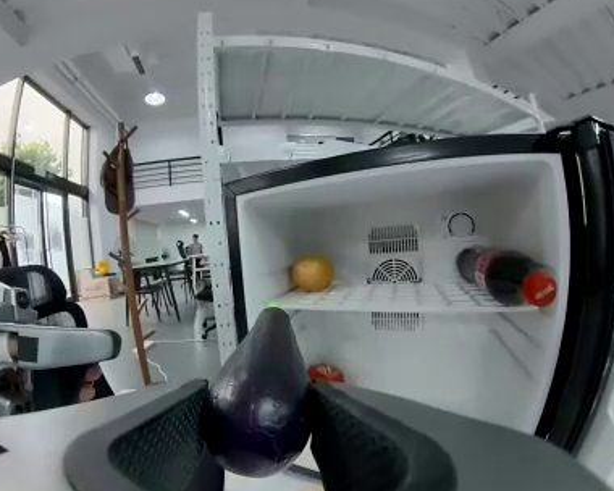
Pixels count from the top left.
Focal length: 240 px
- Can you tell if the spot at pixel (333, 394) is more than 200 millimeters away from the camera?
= no
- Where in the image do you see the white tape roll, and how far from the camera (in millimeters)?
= not in frame
